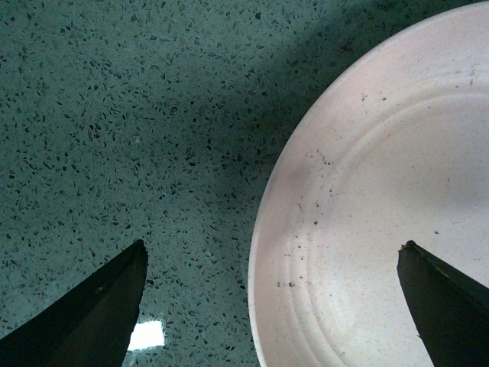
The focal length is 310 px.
on the wrist cam picture how far up or down is the cream plate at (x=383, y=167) from where the fingers aim
Report lengths in millimetres.
Answer: 5 up
how far away is the cream plate from the camera in this shot
Report lengths in millimetres. Leave out the unit.
Answer: 146
From the wrist camera view, is the cream plate on the gripper's left side? Return a boolean.
Answer: false
